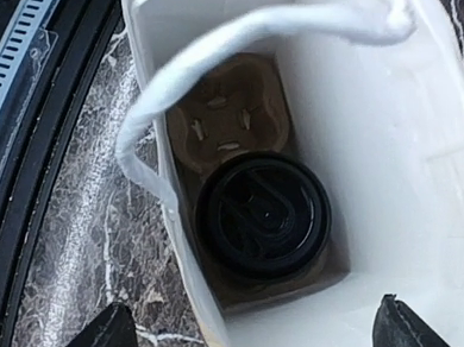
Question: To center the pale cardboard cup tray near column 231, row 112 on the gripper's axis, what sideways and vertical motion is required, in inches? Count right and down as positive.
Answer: [-0.9, 2.7]

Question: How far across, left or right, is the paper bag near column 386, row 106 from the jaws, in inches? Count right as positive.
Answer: 2.7

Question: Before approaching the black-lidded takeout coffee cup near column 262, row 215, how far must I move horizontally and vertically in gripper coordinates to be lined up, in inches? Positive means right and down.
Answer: [0.1, 3.2]

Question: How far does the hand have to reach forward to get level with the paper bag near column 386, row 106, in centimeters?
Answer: 12.8

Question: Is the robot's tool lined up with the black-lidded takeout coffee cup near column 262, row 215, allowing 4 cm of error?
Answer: nope

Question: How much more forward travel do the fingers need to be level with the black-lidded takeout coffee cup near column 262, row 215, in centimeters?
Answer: 14.5

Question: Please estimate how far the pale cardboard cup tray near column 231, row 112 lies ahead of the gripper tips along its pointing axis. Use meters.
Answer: 0.279

